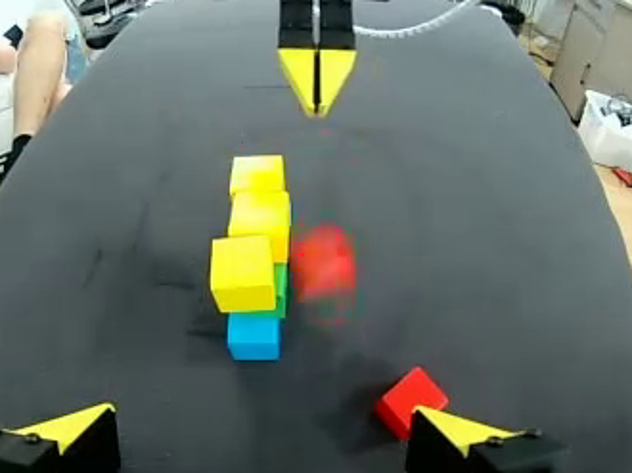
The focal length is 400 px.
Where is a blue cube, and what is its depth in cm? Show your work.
Pixel: (253, 334)
Edge pixels: (226, 337), (278, 337)
Apparent size = 278 − 226 = 52 px
Physical size ≈ 3.2 cm
Distance from the camera = focal length × physical size / apparent size = 400 × 3.2 / 52 = 24.6 cm
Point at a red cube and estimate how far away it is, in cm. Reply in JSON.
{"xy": [416, 389], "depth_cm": 21.7}
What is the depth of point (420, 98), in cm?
40.9
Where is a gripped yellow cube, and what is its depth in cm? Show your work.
Pixel: (253, 171)
Edge pixels: (230, 177), (282, 171)
Apparent size = √((282 − 230)² + (177 − 171)²) = 52 px
Physical size ≈ 3.1 cm
Distance from the camera = focal length × physical size / apparent size = 400 × 3.1 / 52 = 23.8 cm
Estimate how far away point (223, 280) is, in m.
0.200
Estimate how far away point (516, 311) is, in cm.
26.4
